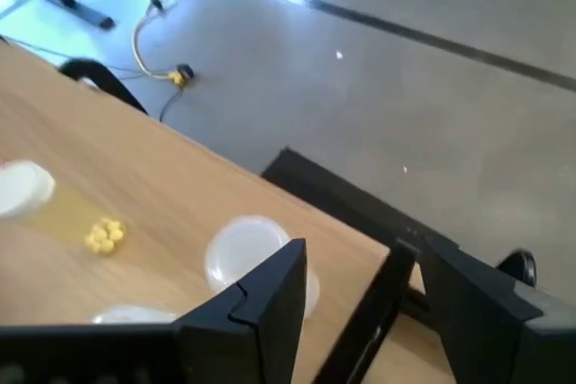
> State whether the pale yellow bottle @ [34, 201] appears to the left or right of the gripper in the photo.
left
> Is the white cap @ [22, 182] at a distance of more than 9 cm from the gripper's fingertips, in a straight line? Write 1 for yes and 0 for no.
1
> Say the robot moves its gripper 1.5 cm forward in the direction it's pointing. Would the fingertips end up short of where they'd be level with the pale yellow bottle @ [34, 201]? Write 1 for yes and 0 for no.
1
